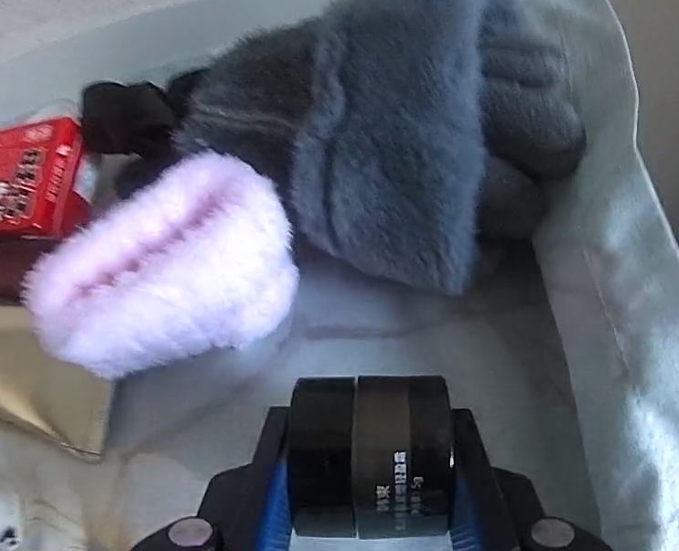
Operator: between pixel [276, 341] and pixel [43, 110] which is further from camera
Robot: pixel [43, 110]
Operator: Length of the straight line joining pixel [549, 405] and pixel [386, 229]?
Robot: 6.8 cm
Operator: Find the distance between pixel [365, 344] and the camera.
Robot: 16.8 cm
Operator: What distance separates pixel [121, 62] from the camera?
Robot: 24.2 cm
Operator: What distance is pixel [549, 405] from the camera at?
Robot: 15.0 cm
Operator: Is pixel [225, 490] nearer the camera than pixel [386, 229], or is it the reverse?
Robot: pixel [225, 490]
